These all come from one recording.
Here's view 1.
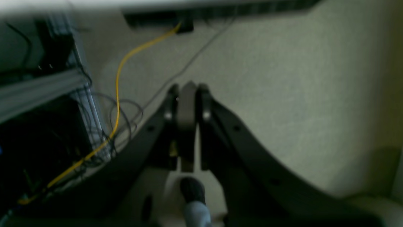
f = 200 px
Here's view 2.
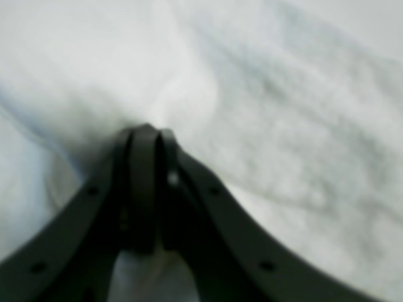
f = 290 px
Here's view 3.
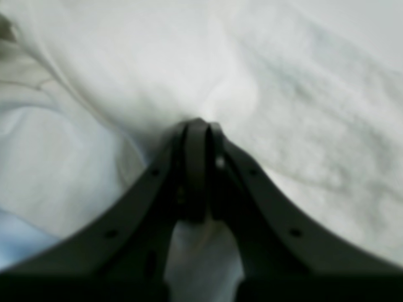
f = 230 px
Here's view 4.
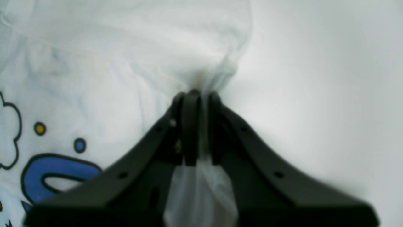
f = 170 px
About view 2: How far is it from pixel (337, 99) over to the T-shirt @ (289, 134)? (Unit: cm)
2 cm.
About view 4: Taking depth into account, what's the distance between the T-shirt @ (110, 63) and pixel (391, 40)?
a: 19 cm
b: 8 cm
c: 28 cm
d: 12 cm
a
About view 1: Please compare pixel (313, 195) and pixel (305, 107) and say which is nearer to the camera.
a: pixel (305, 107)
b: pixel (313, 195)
b
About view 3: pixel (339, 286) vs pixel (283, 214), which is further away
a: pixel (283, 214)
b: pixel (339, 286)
a
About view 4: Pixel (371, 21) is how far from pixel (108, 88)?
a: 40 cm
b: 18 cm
b
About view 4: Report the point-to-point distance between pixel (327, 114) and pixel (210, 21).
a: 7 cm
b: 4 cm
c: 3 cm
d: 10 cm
d
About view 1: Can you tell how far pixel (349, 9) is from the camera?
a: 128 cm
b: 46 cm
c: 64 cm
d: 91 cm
d
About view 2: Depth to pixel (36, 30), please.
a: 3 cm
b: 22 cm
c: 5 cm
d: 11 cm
d
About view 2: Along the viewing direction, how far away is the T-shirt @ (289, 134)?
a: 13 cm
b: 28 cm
a
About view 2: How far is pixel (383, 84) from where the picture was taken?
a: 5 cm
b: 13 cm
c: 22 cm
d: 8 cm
b
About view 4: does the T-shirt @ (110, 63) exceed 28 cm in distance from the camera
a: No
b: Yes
a
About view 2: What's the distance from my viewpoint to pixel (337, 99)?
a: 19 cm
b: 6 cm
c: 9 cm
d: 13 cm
d
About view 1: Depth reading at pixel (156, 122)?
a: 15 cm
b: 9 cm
b
